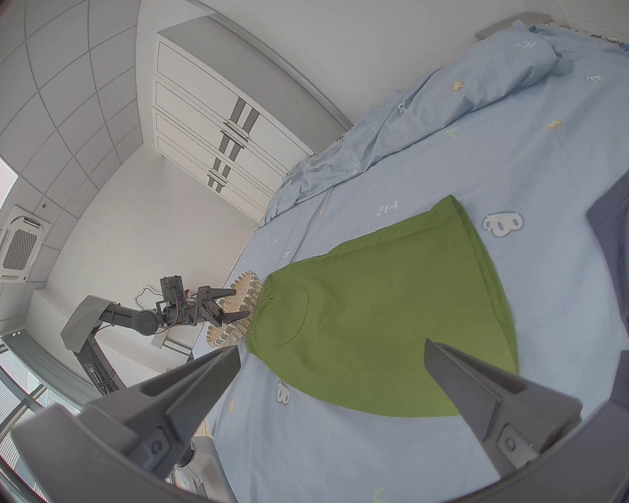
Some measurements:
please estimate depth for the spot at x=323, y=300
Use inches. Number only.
13.6
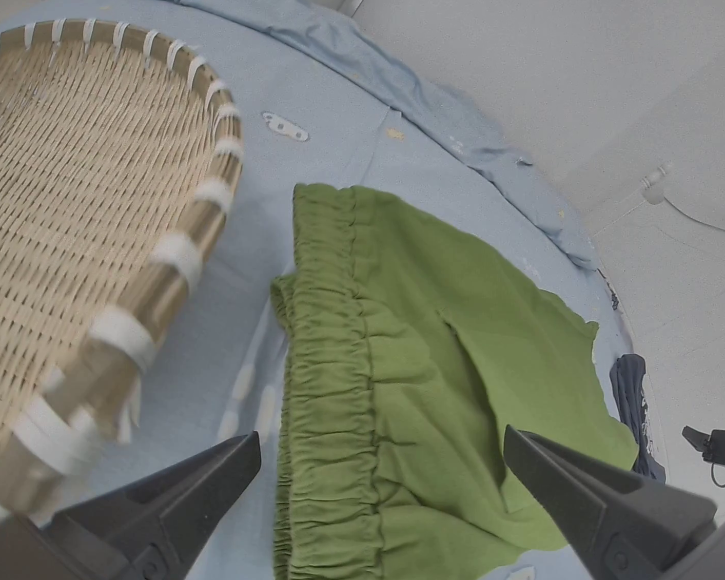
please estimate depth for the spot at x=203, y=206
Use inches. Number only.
2.8
